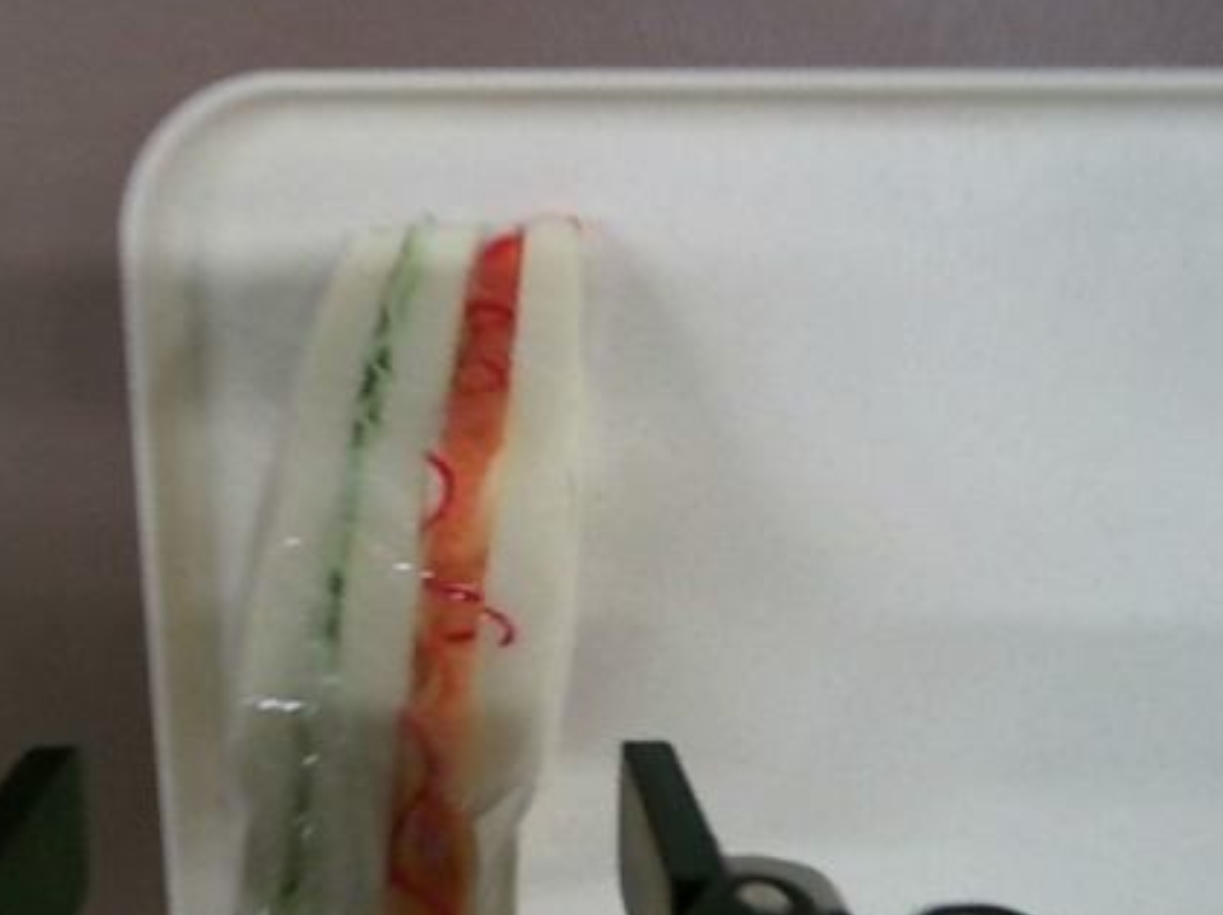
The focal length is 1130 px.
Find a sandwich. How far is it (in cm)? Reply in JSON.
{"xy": [405, 657], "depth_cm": 18.0}
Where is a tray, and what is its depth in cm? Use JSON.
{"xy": [1009, 512], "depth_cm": 23.1}
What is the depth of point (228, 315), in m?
0.243
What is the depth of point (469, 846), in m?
0.174
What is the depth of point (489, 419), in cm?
20.3
